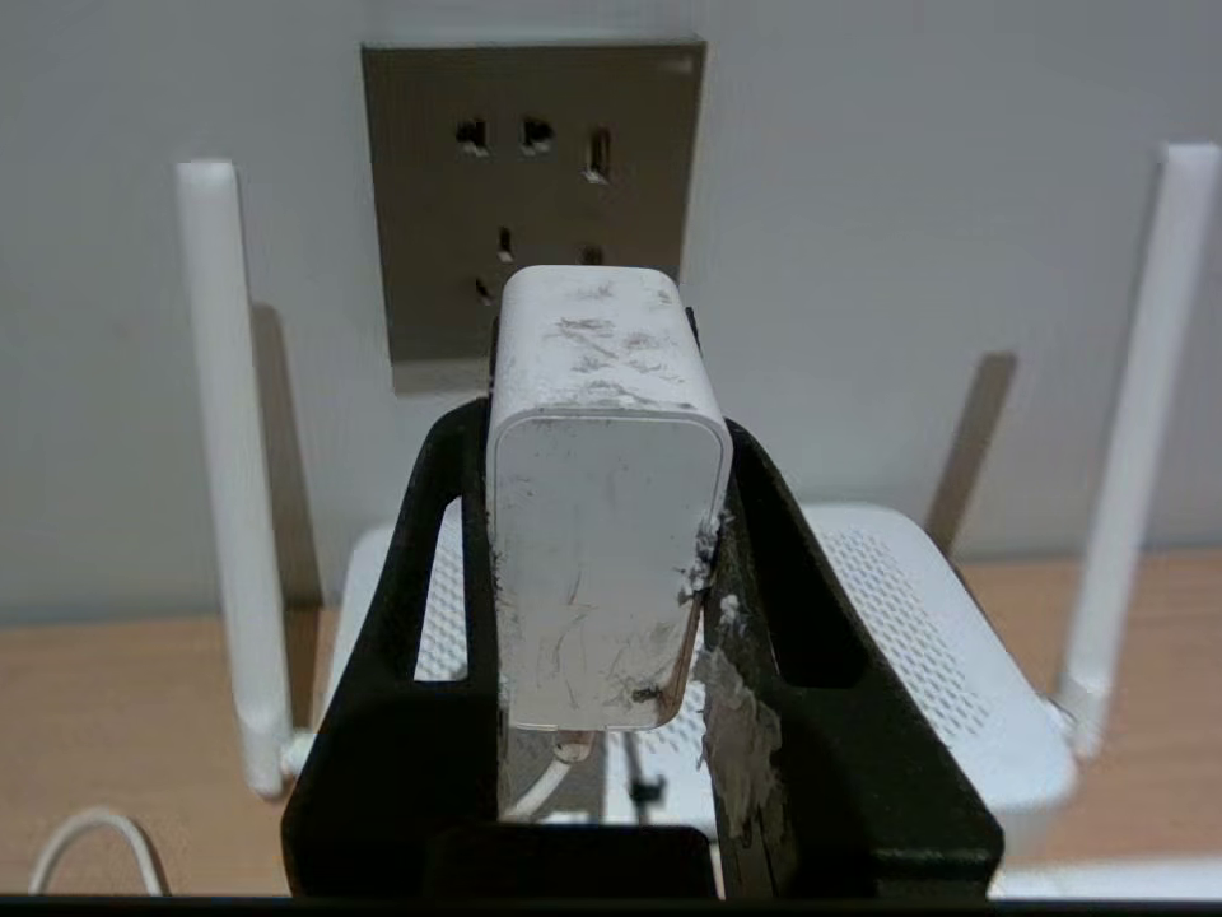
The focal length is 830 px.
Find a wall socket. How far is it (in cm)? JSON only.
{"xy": [531, 138], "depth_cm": 20.9}
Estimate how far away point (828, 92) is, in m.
0.22
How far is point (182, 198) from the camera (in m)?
0.19
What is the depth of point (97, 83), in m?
0.20
